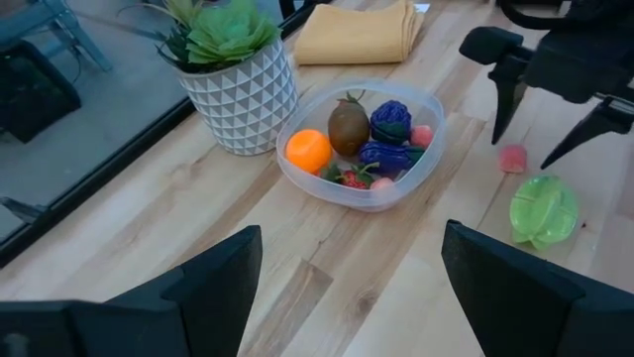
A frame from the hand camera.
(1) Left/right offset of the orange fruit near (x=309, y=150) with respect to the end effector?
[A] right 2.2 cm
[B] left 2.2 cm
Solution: [B] left 2.2 cm
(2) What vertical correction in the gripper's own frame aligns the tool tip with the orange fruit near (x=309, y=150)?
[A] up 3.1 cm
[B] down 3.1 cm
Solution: [B] down 3.1 cm
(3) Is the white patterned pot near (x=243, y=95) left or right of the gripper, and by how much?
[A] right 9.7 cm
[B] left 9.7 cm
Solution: [B] left 9.7 cm
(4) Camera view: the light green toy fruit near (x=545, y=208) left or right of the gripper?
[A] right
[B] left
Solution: [A] right
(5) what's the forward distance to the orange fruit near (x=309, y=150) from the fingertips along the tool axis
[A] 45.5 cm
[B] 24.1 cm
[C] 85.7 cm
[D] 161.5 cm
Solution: [B] 24.1 cm
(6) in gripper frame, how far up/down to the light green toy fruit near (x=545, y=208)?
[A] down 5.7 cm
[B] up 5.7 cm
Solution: [A] down 5.7 cm
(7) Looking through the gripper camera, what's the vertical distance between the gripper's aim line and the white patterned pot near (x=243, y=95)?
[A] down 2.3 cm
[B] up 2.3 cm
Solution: [B] up 2.3 cm
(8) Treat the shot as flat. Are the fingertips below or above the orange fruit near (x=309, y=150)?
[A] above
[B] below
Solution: [B] below
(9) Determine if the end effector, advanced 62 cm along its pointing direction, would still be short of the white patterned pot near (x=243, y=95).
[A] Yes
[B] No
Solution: [B] No
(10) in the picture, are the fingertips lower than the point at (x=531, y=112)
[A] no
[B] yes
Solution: [B] yes
